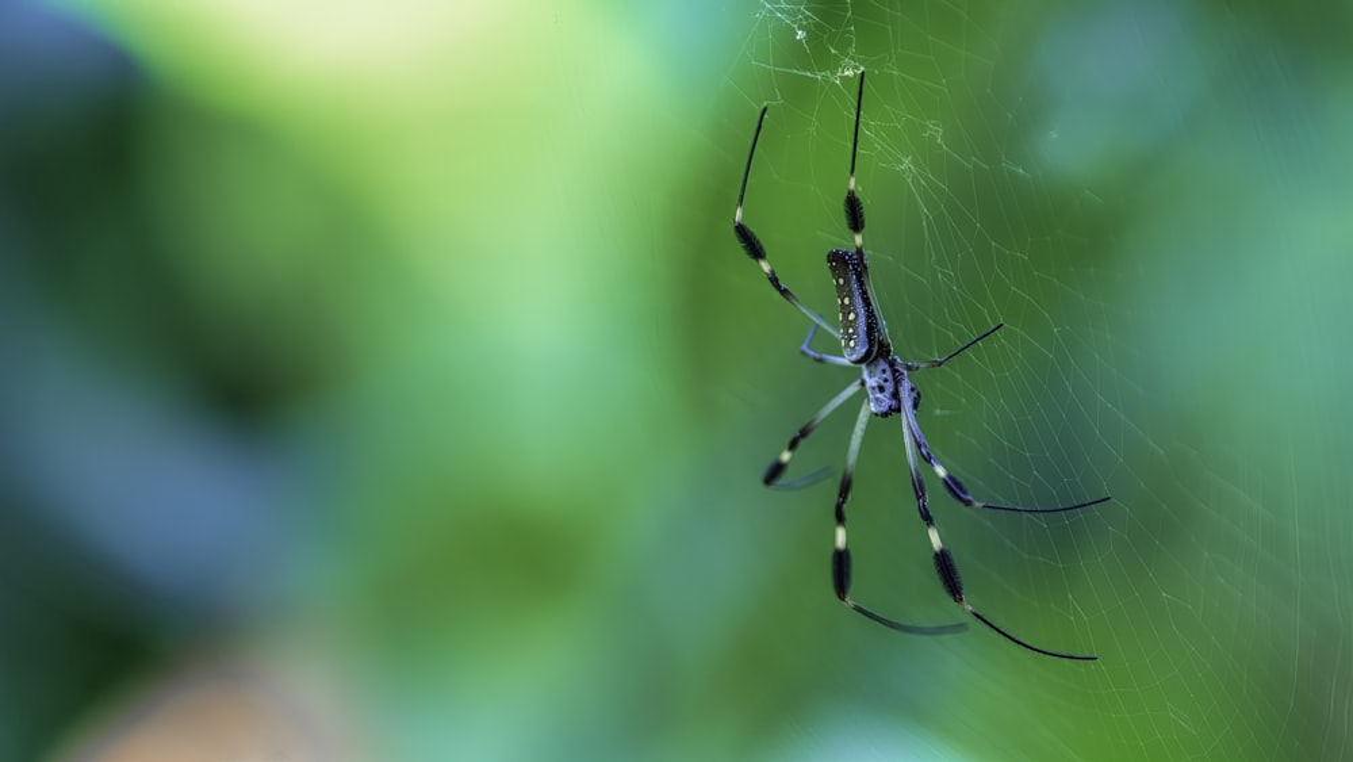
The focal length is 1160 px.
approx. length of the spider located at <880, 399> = 10.3 cm.
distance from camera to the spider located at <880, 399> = 22.3 cm.
